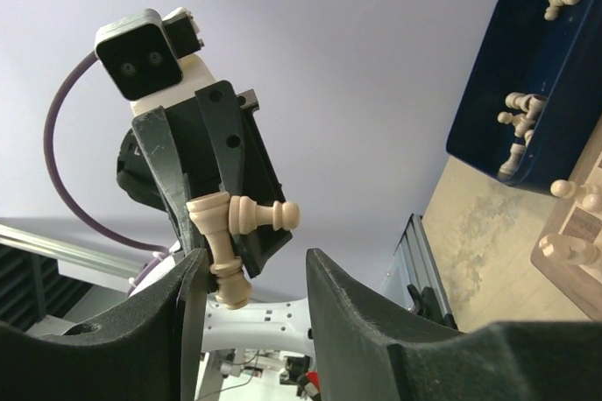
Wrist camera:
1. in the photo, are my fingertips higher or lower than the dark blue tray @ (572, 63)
lower
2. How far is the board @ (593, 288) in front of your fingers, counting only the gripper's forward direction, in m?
0.030 m
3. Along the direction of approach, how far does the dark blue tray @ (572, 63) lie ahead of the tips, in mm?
162 mm
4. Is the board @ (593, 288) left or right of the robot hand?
right
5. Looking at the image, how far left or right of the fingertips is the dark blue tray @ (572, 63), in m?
right: 0.216 m
